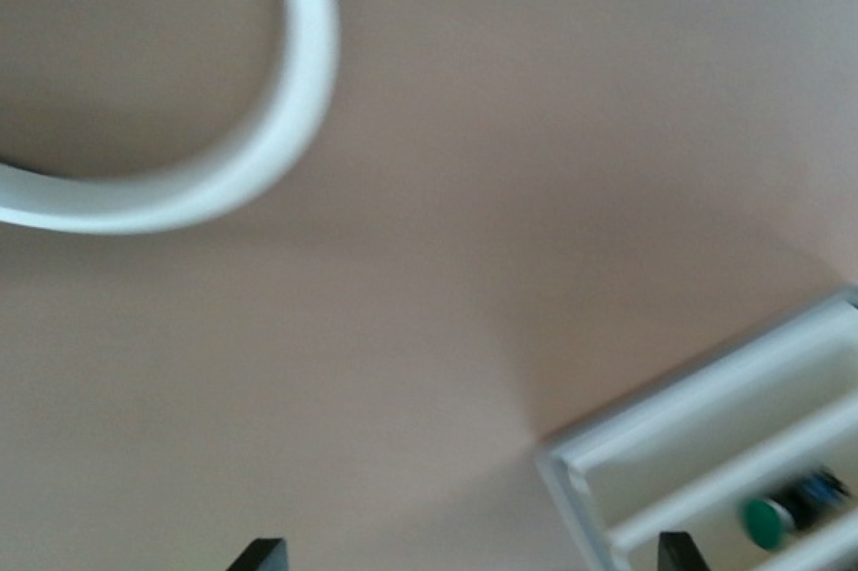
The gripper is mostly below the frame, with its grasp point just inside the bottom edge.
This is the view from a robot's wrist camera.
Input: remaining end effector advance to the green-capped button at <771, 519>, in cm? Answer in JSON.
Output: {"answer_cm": 26.6}
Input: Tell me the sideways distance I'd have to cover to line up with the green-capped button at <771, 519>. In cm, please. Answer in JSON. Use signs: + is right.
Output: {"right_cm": 18.9}
